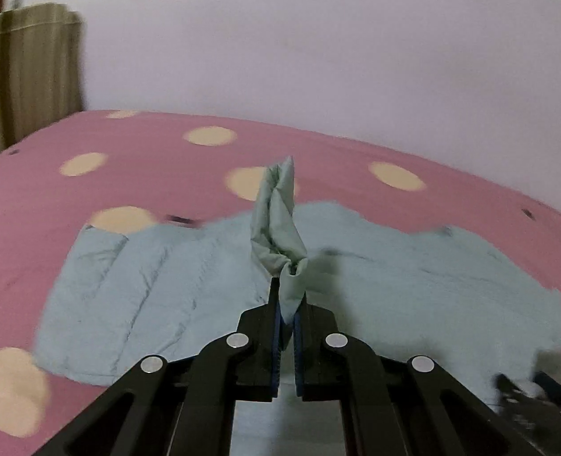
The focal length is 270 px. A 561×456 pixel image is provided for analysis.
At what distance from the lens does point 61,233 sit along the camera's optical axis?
29.4cm

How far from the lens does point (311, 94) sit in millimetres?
608

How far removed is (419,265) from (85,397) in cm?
37.2

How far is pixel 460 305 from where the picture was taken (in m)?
0.259

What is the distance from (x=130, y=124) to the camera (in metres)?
0.626

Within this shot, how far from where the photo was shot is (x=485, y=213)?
0.444 m

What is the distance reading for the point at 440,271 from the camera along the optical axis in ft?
0.978

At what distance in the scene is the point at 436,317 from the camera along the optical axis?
0.804 ft

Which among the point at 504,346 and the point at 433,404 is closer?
the point at 433,404

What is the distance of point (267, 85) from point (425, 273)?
56.3cm

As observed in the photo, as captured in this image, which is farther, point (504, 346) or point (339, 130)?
point (339, 130)

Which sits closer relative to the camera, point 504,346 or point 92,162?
point 504,346

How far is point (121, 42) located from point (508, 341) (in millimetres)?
1126

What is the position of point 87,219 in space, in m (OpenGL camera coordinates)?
(-0.276, 0.011, -0.324)

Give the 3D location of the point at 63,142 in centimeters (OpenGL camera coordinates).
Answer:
(-56.9, 21.8, -52.9)

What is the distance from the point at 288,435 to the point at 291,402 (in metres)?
0.027

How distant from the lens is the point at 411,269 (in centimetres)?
29.5

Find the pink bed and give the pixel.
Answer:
(21, 199)
